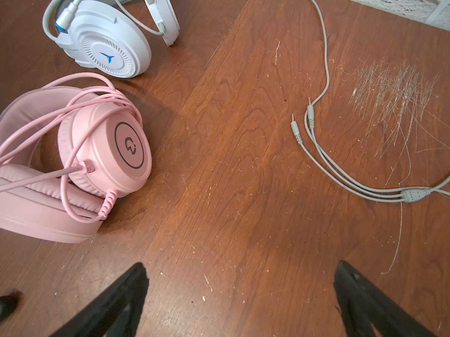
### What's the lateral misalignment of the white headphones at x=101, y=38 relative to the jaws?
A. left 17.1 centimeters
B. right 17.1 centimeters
A

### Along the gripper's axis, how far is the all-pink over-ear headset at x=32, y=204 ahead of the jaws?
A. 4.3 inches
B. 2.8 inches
B

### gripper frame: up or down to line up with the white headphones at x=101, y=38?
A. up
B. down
A

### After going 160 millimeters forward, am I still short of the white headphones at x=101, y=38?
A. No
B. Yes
B

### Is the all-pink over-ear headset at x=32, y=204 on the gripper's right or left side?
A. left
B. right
A

